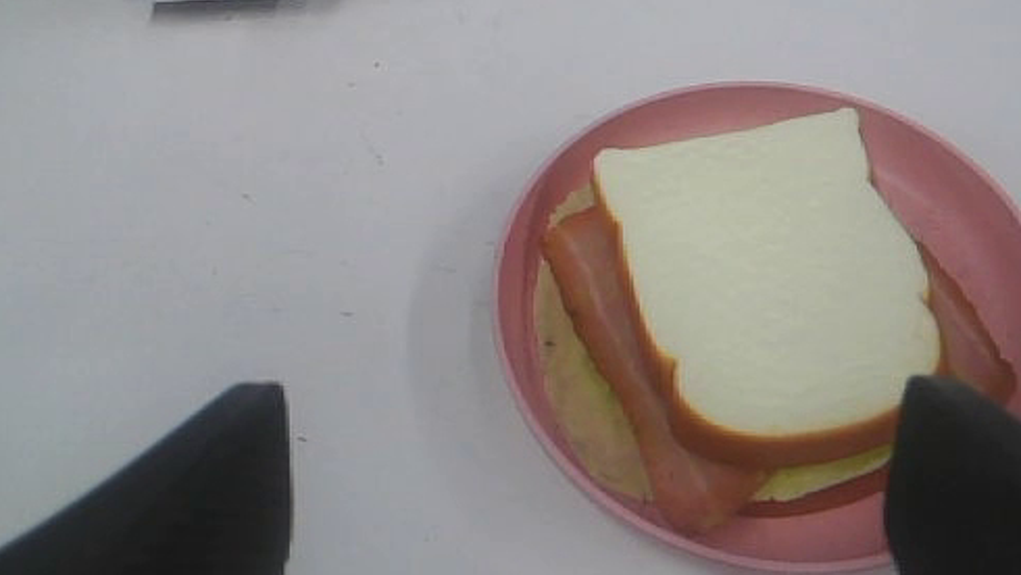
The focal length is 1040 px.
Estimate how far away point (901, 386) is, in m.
0.335
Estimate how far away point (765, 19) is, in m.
0.527
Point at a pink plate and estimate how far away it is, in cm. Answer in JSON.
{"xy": [949, 203], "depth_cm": 42.3}
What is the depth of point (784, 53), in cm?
51.1
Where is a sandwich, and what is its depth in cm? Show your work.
Position in the image: (740, 309)
Edges: (634, 150), (847, 501)
Span in pixels = sqrt((847 - 634)^2 + (501 - 150)^2) = 411 px
Physical span: about 14.7 cm
Distance = focal length * physical span / span in pixels = 1040 * 14.7 / 411 = 37.2 cm
